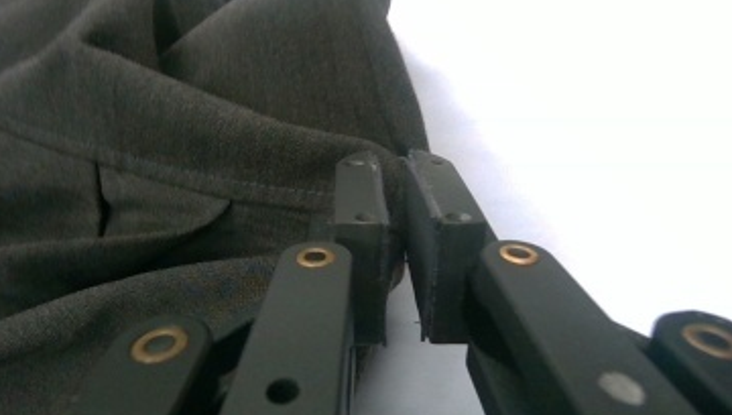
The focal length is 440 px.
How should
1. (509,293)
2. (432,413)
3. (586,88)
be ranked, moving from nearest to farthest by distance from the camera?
(509,293) → (432,413) → (586,88)

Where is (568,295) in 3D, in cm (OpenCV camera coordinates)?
(2.9, 1.3, 6.5)

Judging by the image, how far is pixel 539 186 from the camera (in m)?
0.15

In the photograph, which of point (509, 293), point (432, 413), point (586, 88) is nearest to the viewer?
point (509, 293)

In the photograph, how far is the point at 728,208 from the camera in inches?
5.39

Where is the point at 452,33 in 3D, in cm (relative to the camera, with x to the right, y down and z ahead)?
(3.9, -7.9, 19.9)

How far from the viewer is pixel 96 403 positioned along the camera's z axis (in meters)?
0.05

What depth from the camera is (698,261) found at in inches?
5.23

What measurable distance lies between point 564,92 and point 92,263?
0.611 ft

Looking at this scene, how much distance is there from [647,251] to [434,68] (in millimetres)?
109

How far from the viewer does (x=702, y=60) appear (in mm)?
163

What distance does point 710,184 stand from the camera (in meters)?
0.14

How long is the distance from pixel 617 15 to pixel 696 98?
4.9cm

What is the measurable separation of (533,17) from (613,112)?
59 millimetres

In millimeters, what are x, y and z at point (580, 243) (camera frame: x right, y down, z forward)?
(69, 11, 143)

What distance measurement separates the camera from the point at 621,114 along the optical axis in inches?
6.29

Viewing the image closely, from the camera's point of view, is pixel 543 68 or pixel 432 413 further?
pixel 543 68

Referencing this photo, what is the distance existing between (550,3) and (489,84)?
0.165 feet

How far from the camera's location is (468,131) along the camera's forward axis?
17.4 cm

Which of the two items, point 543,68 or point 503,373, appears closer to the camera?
point 503,373

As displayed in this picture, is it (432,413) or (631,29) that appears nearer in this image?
(432,413)

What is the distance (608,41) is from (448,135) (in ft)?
0.25

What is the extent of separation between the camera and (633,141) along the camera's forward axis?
6.05 inches
